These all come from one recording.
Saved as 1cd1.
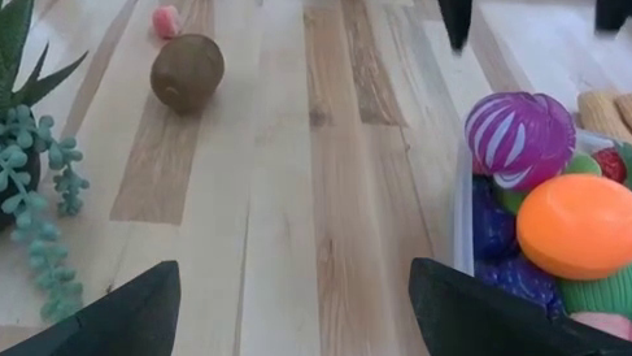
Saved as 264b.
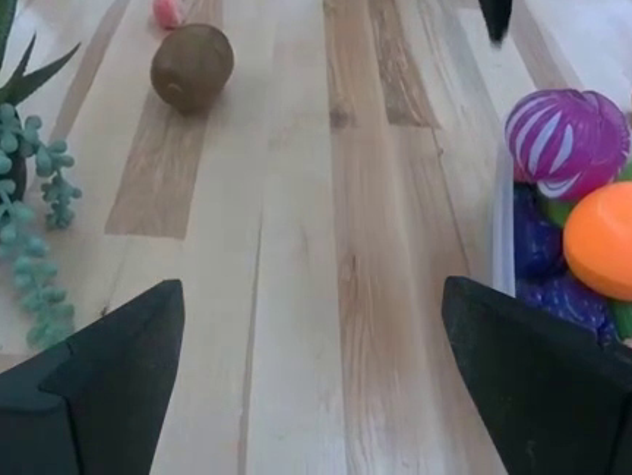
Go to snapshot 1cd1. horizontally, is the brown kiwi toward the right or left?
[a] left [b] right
a
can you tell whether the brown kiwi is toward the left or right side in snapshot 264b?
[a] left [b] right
a
